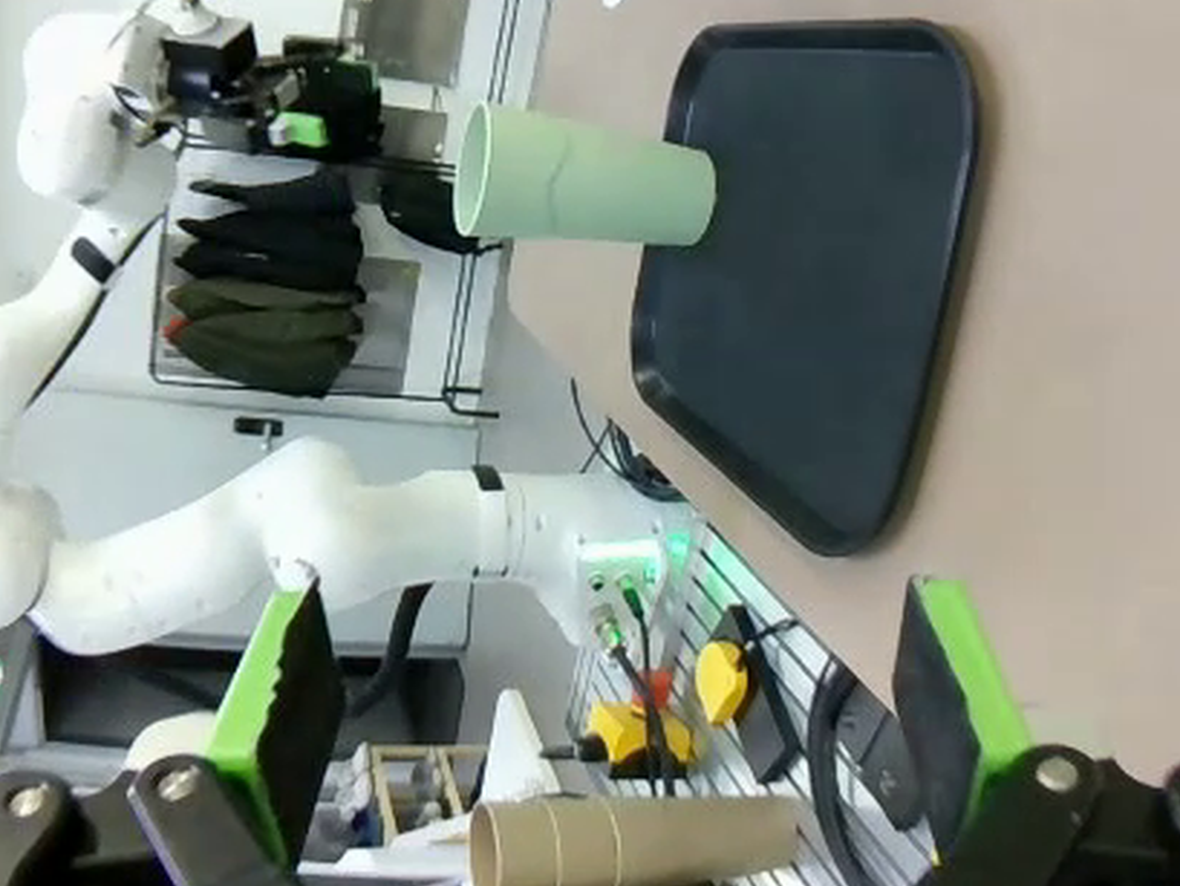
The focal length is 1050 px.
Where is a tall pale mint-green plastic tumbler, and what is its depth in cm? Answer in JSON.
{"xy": [538, 177], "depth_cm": 62.8}
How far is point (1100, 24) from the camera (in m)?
0.367
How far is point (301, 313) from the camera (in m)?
4.035
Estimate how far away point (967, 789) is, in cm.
12.2
